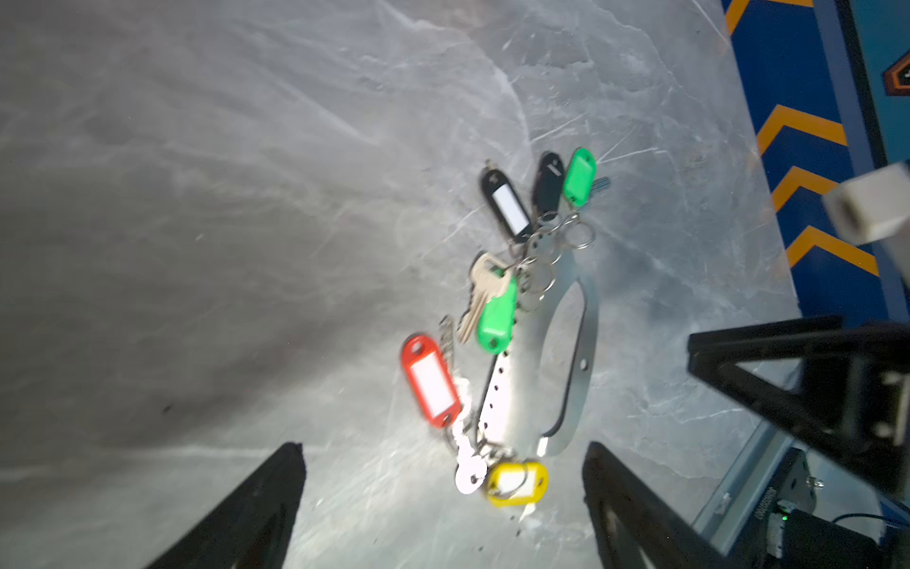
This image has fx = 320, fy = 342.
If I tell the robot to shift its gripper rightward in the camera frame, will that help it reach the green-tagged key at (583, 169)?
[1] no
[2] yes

[2] yes

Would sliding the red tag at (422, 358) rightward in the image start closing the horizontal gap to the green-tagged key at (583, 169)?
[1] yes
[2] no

[1] yes

